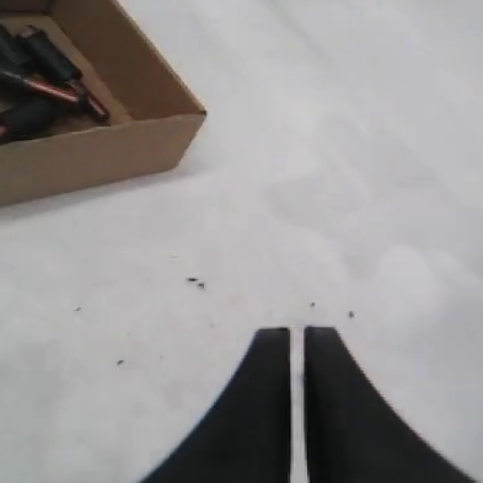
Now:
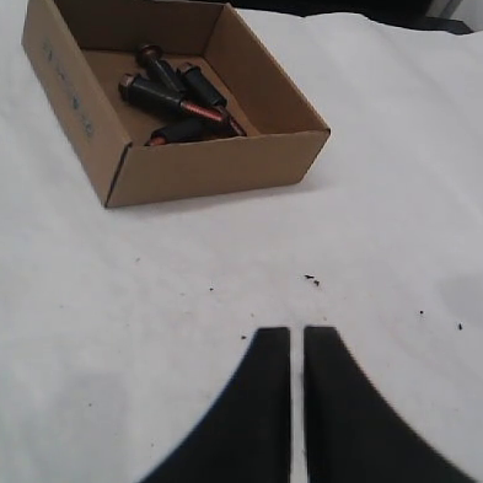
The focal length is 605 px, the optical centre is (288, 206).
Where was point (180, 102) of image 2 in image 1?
[22, 79]
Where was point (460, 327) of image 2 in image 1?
[351, 315]
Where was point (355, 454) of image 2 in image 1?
on the gripper
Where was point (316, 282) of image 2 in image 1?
[201, 284]
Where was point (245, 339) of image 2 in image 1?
[122, 366]
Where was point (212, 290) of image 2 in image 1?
[78, 310]
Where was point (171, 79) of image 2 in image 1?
[10, 48]
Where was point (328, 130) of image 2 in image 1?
[204, 112]
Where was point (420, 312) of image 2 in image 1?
[312, 304]
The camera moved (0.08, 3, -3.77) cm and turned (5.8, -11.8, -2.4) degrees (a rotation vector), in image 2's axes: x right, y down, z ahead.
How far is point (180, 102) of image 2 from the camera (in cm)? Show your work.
Same point in image 1: (22, 79)
Lens distortion: small
With the camera's turn undone = (22, 79) rotated by (-5.8, 11.8, 2.4) degrees = (167, 140)
Parallax in y = 140 - 102 = 38 px
Pixels from centre = 140 - 206 = -66 px
Depth = (focal length × move down - pixels from centre × move ahead) / parallax = (605 × 3 - (-66) × (-3.77)) / 38 = (1815 - 248.82) / 38 = 1566.18 / 38 = 41.2 cm
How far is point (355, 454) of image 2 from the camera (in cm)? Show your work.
Same point in image 1: it moves with the camera, so can't triangulate
Depth ≈ 7.3 cm
